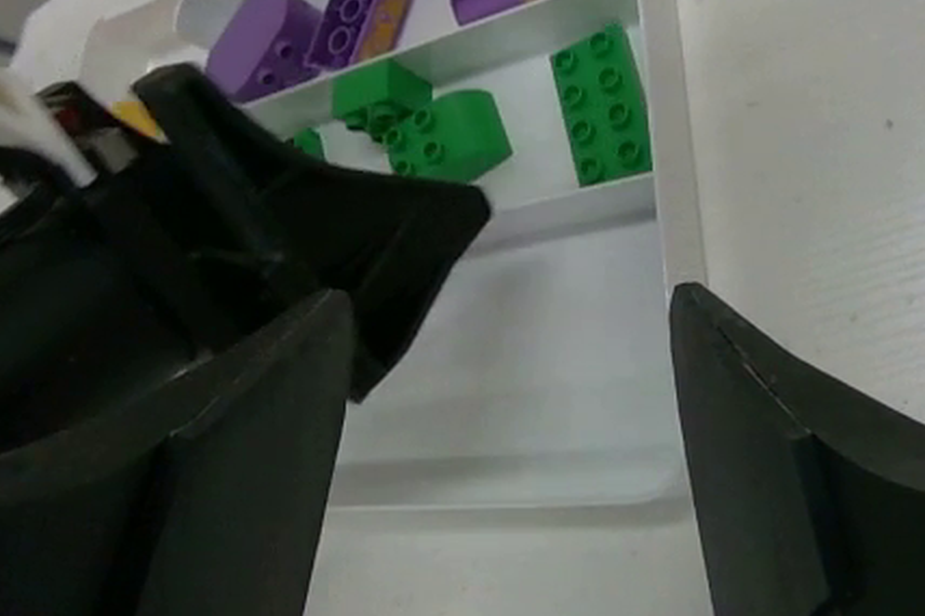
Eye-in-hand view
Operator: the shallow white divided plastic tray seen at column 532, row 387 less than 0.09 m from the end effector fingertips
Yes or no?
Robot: No
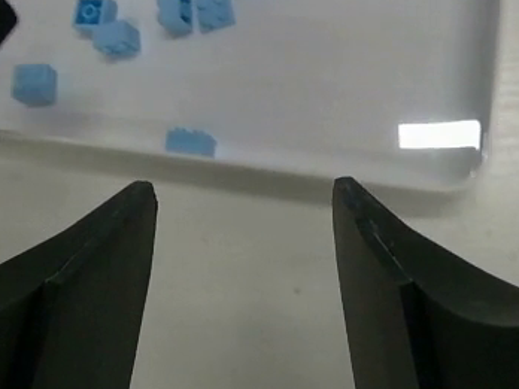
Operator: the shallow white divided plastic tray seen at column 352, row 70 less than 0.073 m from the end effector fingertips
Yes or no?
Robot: No
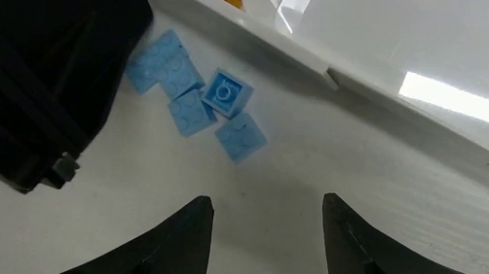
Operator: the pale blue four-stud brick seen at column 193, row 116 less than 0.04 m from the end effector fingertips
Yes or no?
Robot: No
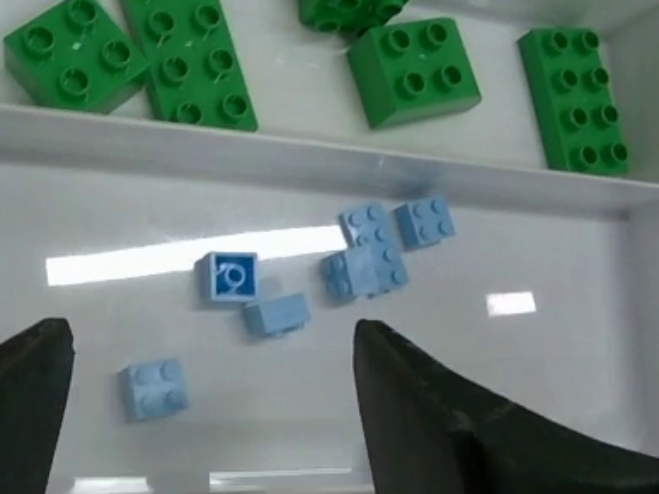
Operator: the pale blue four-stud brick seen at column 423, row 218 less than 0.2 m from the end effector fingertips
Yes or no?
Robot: Yes
